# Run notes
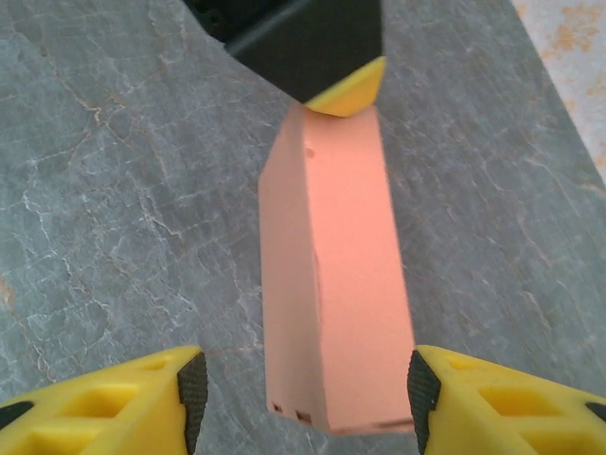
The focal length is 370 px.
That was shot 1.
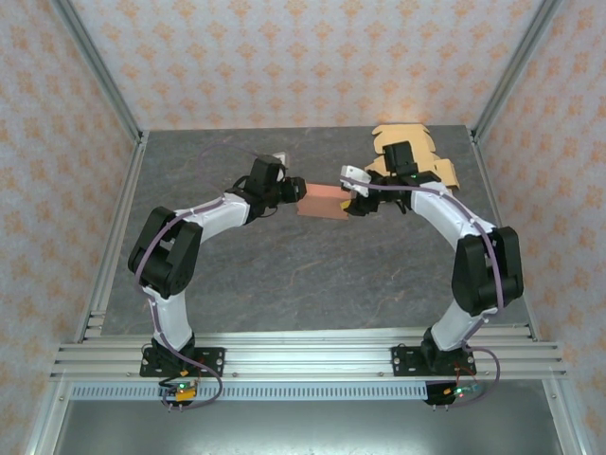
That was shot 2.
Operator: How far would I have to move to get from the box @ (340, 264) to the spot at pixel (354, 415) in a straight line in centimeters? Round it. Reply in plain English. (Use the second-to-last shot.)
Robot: I'd say 5 cm.
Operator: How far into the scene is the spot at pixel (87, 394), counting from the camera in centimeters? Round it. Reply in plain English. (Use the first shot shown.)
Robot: 7 cm or so.
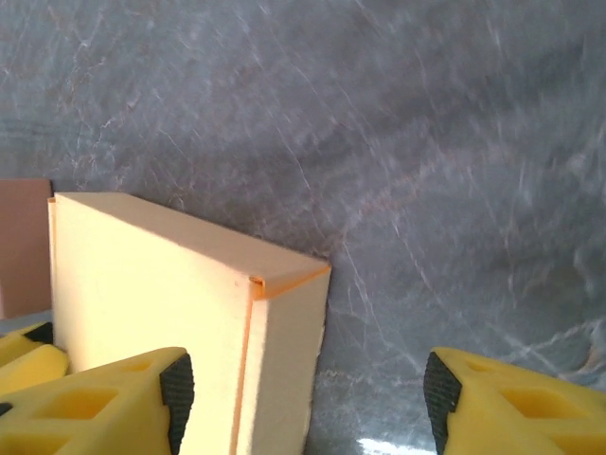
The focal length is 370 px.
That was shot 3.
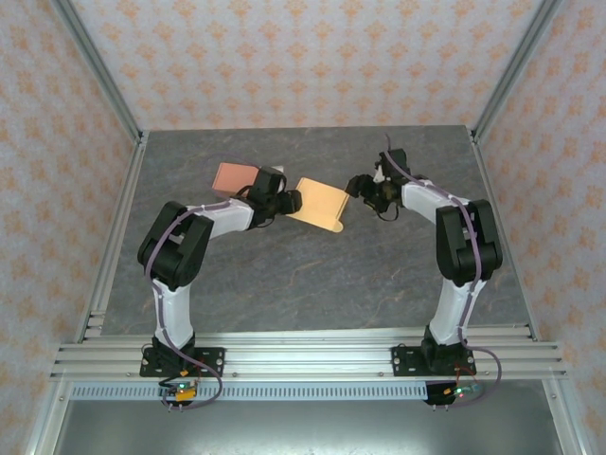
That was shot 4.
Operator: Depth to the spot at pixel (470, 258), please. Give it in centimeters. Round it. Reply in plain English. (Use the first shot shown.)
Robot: Close to 30 cm.
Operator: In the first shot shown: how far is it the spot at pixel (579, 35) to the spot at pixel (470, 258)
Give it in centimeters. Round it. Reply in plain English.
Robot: Straight line: 30 cm.
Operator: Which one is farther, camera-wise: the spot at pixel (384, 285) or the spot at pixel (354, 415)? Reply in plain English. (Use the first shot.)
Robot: That's the spot at pixel (384, 285).
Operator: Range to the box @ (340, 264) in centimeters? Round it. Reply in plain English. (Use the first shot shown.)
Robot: The box @ (340, 264) sits about 15 cm away.
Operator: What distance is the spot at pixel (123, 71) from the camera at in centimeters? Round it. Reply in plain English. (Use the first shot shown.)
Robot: Close to 27 cm.
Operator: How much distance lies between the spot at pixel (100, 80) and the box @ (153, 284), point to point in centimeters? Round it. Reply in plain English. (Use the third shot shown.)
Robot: Looks like 16 cm.
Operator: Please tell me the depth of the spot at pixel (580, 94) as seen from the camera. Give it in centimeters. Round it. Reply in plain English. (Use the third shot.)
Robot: Roughly 10 cm from the viewpoint.
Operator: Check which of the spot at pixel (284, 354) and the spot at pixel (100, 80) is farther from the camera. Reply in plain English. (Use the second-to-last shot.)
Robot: It would be the spot at pixel (100, 80).
